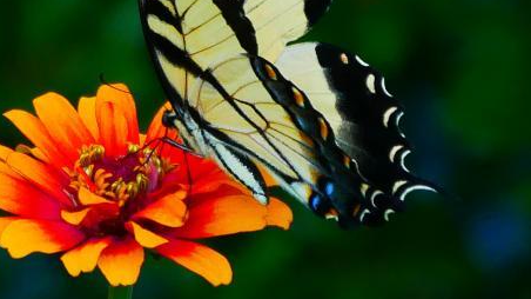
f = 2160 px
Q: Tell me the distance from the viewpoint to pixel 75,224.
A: It's roughly 41.1 cm from the lens.
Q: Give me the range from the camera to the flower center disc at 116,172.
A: That's 43.1 cm.
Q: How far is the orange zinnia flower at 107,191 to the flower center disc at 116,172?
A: Around 0.7 cm.
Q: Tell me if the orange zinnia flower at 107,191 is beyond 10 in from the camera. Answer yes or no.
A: yes
